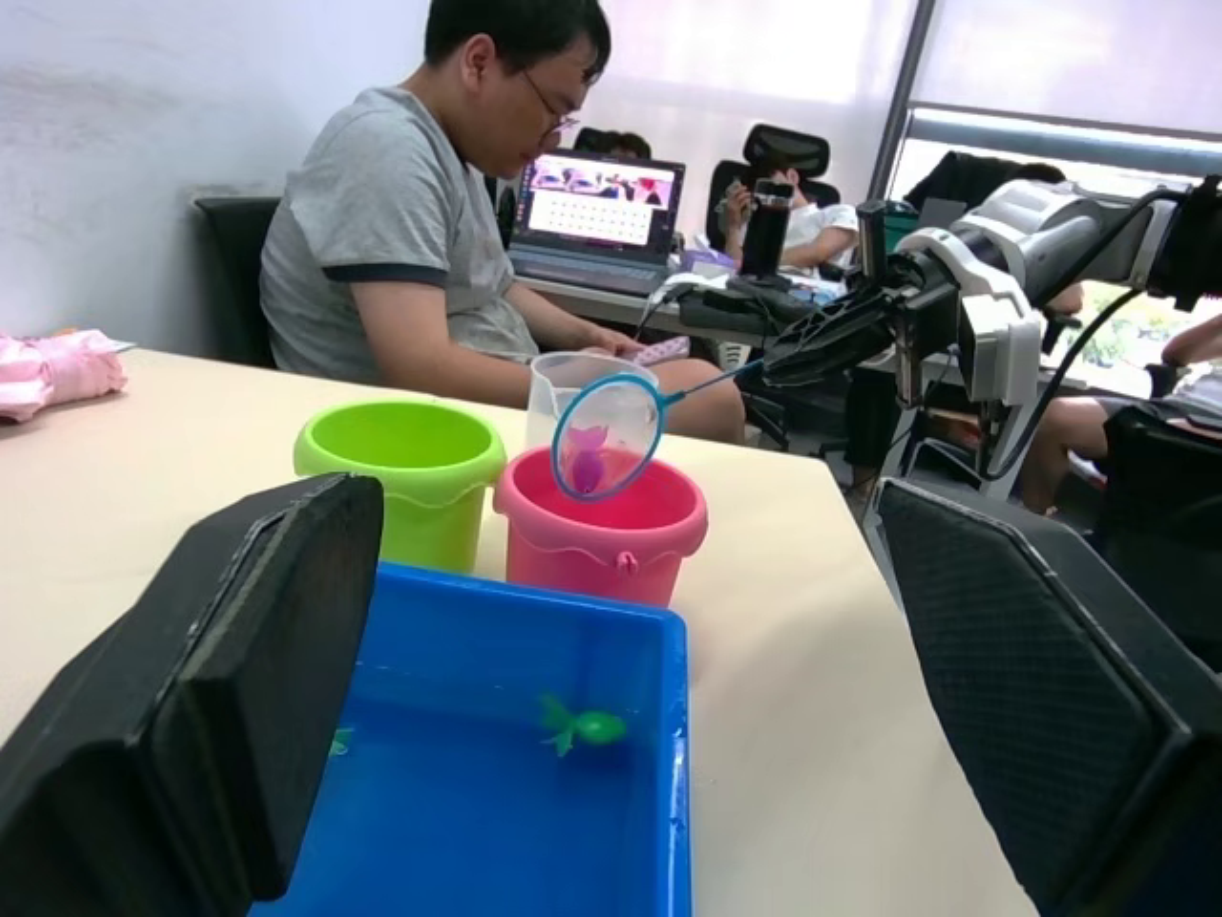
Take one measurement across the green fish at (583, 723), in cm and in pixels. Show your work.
Physical size ≈ 3.5 cm
Opposite edges: (545, 726), (623, 720)
Apparent size = √((623 − 545)² + (726 − 720)²) = 78 px
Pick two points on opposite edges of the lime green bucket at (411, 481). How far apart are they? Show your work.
Physical size ≈ 10.9 cm
Opposite edges: (297, 445), (482, 504)
Apparent size = √((482 − 297)² + (504 − 445)²) = 194 px
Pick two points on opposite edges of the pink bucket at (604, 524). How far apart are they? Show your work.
Physical size ≈ 11.4 cm
Opposite edges: (496, 508), (701, 540)
Apparent size = √((701 − 496)² + (540 − 508)²) = 207 px
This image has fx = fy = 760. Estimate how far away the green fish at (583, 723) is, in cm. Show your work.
Depth = focal length × physical size / apparent size = 760 × 3.5 / 78 = 34.1 cm
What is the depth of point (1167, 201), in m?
0.396
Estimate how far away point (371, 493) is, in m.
0.097
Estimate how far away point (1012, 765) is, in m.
0.072
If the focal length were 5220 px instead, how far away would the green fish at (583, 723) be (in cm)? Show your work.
Depth = focal length × physical size / apparent size = 5220 × 3.5 / 78 = 234.2 cm
